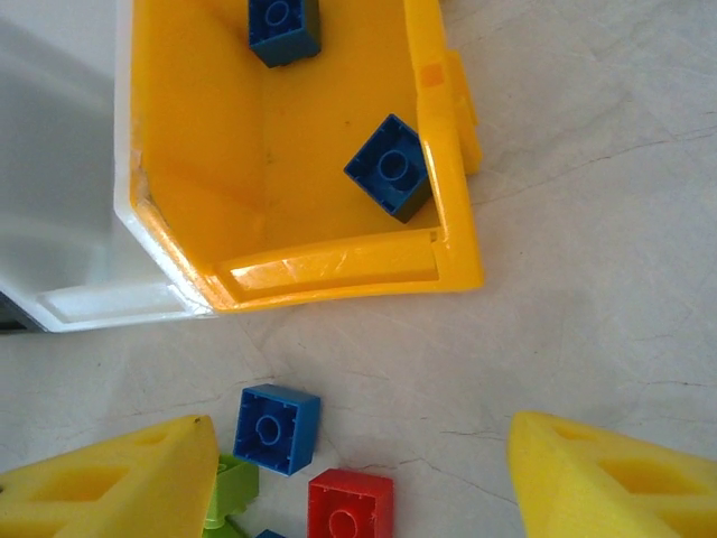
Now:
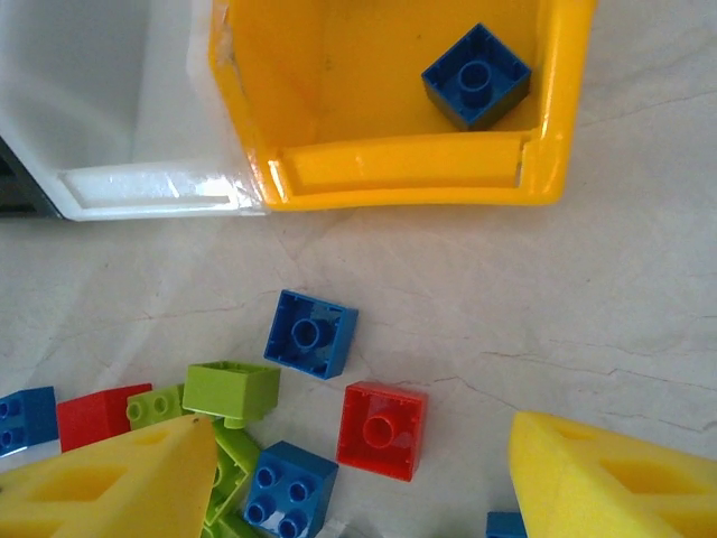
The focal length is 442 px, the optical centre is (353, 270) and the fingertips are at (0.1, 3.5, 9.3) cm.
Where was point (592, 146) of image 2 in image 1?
[524, 214]
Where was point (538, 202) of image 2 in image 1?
[464, 288]
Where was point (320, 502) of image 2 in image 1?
out of view
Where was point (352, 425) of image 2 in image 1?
[319, 521]
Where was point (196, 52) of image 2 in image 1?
[120, 197]
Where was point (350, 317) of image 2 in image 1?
[309, 409]
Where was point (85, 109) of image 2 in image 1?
[59, 230]
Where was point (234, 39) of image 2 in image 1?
[150, 182]
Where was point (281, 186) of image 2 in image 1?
[224, 295]
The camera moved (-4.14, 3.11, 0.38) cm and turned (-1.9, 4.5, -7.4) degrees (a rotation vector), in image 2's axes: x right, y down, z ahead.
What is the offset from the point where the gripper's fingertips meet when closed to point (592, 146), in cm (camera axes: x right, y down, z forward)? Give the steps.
Match in image 1: (524, 214)
Lens distortion: small
Corrected for the turn = (524, 214) rotated by (1.9, -4.5, 7.4) degrees = (492, 221)
Shift in x = 492 - 592 = -100 px
Pixels from centre = 492 - 353 = 139 px
Depth = (focal length * move right - pixels from centre * move ahead) / shift = (442 * (-4.14) - 139 * 0.38) / (-100) = (-1829.88 - 52.82) / (-100) = -1882.7 / (-100) = 18.8 cm
Right of the camera = (x - centre x) * depth / focal length = (592 - 353) * 18.8 / 442 = 10.2 cm
Down from the camera = (y - centre y) * depth / focal length = (146 - 270) * 18.8 / 442 = -5.3 cm
Offset = (right, down, depth) - fingertips = (10.2, -5.3, 18.8) - (0.1, 3.5, 9.3) = (10.1, -8.8, 9.5) cm
If I closed now, would that point be between the fingertips? no
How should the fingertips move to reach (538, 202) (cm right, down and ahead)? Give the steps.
Match in image 1: (464, 288)
Lens distortion: small
Corrected for the turn = (464, 288) rotated by (1.9, -4.5, 7.4) degrees = (425, 285)
Shift in x = 425 - 538 = -113 px
Pixels from centre = 425 - 353 = 72 px
Depth = (focal length * move right - pixels from centre * move ahead) / shift = (442 * (-4.14) - 72 * 0.38) / (-113) = (-1829.88 - 27.36) / (-113) = -1857.24 / (-113) = 16.4 cm
Right of the camera = (x - centre x) * depth / focal length = (538 - 353) * 16.4 / 442 = 6.9 cm
Down from the camera = (y - centre y) * depth / focal length = (202 - 270) * 16.4 / 442 = -2.5 cm
Offset = (right, down, depth) - fingertips = (6.9, -2.5, 16.4) - (0.1, 3.5, 9.3) = (6.8, -6.0, 7.1) cm
If I closed now, would that point be between the fingertips? no
